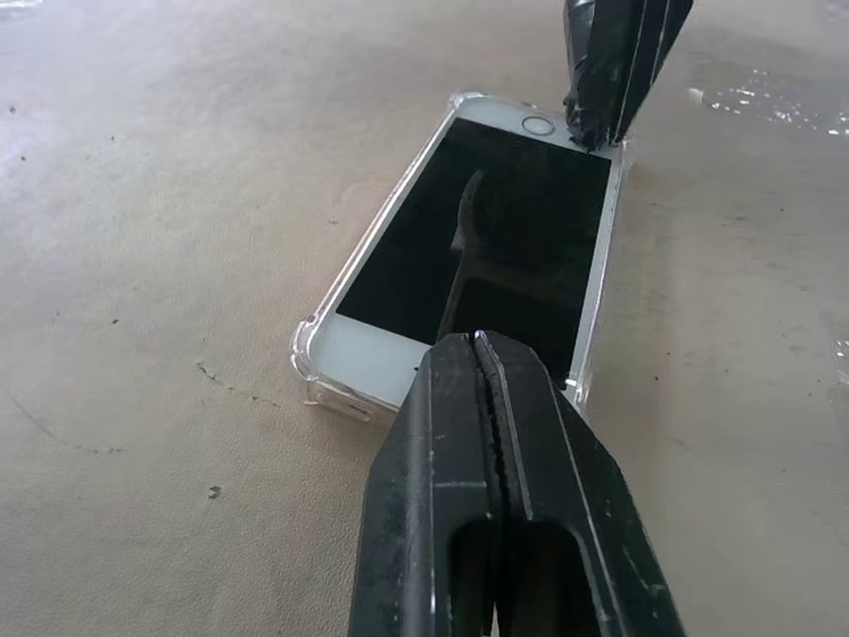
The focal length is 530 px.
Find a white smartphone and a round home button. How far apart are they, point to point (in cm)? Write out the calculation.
White smartphone: at (514, 271), depth ~ 12.9 cm
Round home button: at (535, 125), depth ~ 16.7 cm
Gap across the image ~ 5.2 cm
Depth gap = 16.7 - 12.9 = 3.8 cm
Distance = sqrt(gap across the image**2 + depth gap**2) = sqrt(5.2**2 + 3.8**2) = 6.4 cm
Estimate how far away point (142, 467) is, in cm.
9.8
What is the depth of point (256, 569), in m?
0.089
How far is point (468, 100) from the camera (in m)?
0.174
